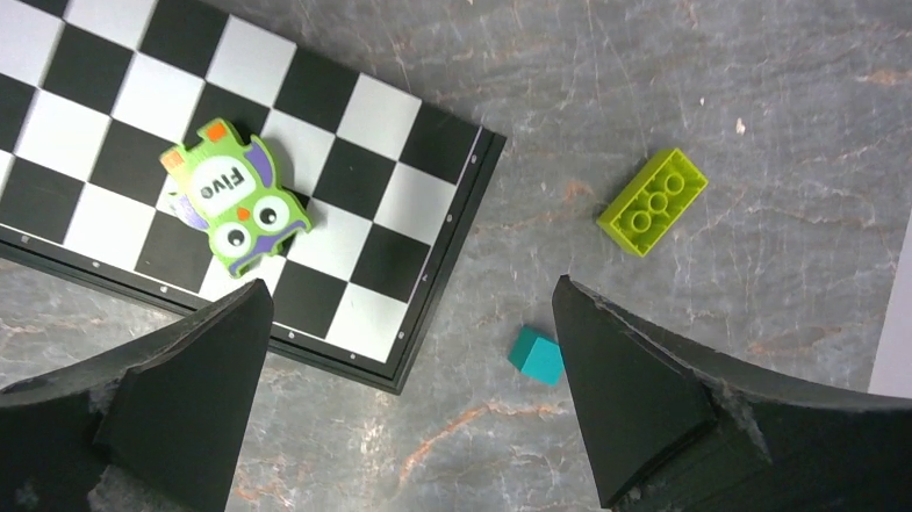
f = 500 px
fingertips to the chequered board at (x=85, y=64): 215 millimetres.
